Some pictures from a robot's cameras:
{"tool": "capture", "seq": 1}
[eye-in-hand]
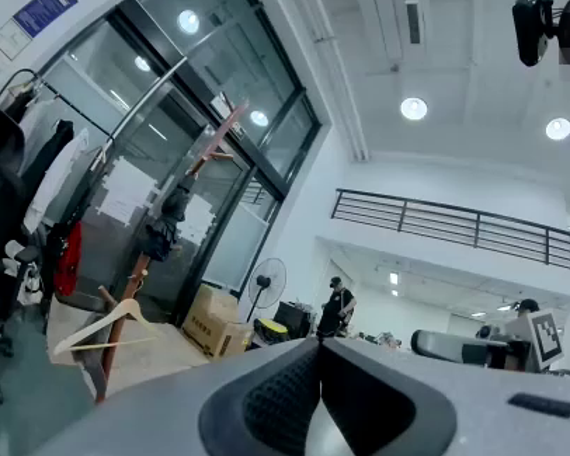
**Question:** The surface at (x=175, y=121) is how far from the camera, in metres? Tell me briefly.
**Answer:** Maybe 2.07 m.

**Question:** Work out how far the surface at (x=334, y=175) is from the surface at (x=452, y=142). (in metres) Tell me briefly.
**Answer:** My estimate is 2.74 m.

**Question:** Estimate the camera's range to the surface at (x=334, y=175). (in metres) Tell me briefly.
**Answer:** Maybe 4.52 m.

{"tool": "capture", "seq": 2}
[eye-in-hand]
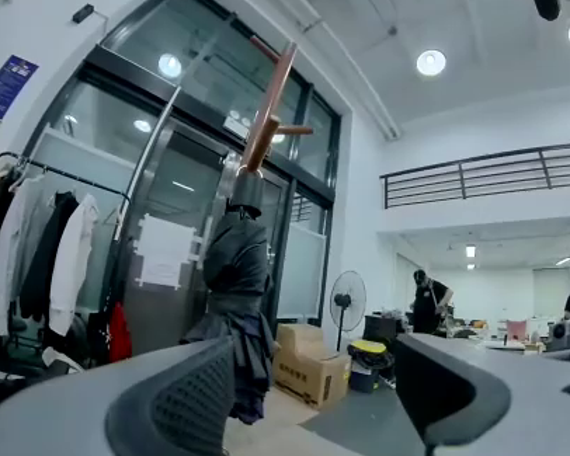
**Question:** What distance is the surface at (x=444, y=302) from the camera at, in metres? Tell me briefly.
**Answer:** Maybe 2.14 m.

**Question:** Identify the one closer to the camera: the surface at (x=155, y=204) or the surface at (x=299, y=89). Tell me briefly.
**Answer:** Pretty sure it's the surface at (x=155, y=204).

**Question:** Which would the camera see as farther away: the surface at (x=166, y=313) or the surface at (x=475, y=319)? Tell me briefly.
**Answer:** It would be the surface at (x=475, y=319).

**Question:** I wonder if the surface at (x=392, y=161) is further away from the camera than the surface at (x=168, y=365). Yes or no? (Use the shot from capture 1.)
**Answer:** Yes.

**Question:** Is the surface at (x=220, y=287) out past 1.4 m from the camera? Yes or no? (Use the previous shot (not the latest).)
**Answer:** Yes.

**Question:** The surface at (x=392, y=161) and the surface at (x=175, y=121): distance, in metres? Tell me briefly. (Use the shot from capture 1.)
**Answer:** Roughly 4.48 m in a straight line.

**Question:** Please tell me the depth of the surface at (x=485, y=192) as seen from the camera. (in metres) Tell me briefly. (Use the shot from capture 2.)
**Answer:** It's roughly 2.59 m from the lens.

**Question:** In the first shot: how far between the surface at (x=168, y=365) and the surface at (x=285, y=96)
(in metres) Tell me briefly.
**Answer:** Estimated: 4.06 m.

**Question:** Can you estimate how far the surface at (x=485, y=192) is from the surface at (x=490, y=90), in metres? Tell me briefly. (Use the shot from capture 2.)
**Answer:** Somewhere around 2.24 m.

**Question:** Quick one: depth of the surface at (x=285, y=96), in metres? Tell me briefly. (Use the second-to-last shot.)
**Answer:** Its depth is about 3.40 m.

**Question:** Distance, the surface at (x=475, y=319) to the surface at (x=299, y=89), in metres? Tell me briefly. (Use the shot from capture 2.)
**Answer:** ~7.90 m

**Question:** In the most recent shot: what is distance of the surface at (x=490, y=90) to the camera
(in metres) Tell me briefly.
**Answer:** Its depth is about 2.56 m.

